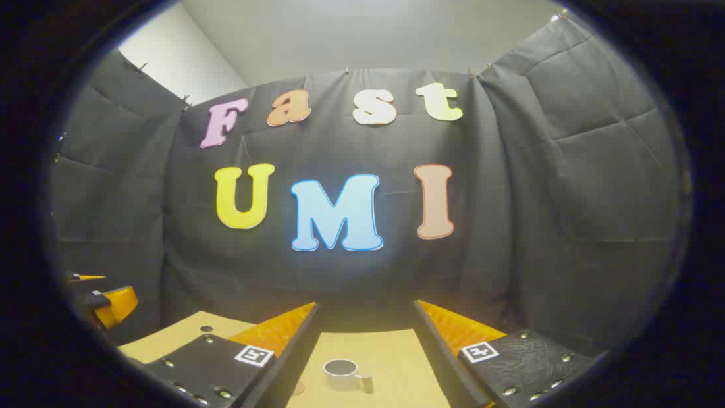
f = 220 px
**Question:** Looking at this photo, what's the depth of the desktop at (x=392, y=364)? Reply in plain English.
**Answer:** From where the picture was taken, the desktop at (x=392, y=364) is about 0.445 meters away.

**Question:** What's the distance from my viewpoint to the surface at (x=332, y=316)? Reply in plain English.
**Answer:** The camera is separated from the surface at (x=332, y=316) by 0.679 meters.

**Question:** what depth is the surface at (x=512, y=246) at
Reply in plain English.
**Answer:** The range from the camera to the surface at (x=512, y=246) is 0.708 meters.

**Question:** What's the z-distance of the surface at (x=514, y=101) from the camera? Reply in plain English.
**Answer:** The surface at (x=514, y=101) has a depth from the camera of 0.701 meters.

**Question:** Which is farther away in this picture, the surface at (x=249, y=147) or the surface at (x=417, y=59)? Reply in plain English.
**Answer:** Ranking the surface at (x=249, y=147) and the surface at (x=417, y=59) by depth, the farther comes out as the surface at (x=417, y=59).

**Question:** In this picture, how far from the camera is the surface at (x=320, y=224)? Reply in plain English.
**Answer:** The scene depth at the surface at (x=320, y=224) is 0.757 meters.

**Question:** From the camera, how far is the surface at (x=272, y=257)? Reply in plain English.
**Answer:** From where the picture was taken, the surface at (x=272, y=257) is about 0.743 meters away.

